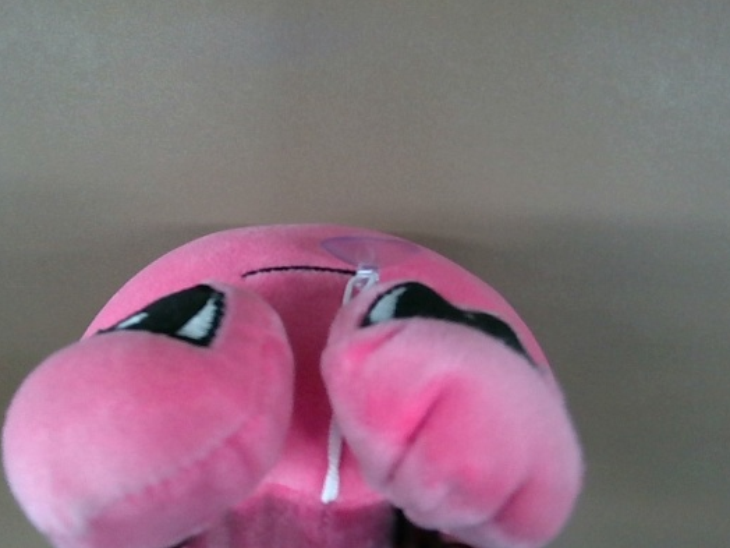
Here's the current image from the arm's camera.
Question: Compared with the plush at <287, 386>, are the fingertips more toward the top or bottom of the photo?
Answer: bottom

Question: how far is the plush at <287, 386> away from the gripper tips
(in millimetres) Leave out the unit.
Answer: 73

